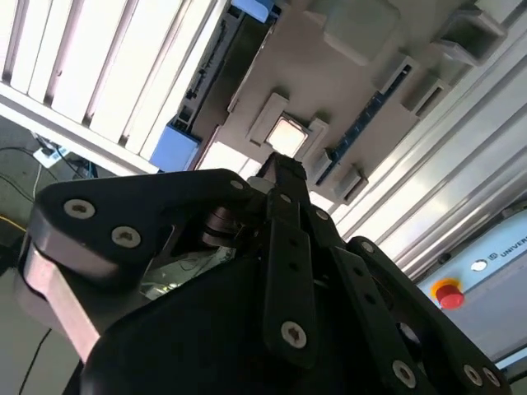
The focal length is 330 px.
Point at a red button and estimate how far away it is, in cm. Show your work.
Location: (450, 298)
Edges: (443, 286), (456, 307)
Span in the image = sqrt((456 - 443)^2 + (307 - 286)^2) = 25 px
Physical span ≈ 2.8 cm
Depth = focal length * physical span / span in the image = 330 * 2.8 / 25 = 37.0 cm
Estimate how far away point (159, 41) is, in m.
0.297
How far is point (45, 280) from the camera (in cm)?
7.2
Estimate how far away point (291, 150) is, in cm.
32.9
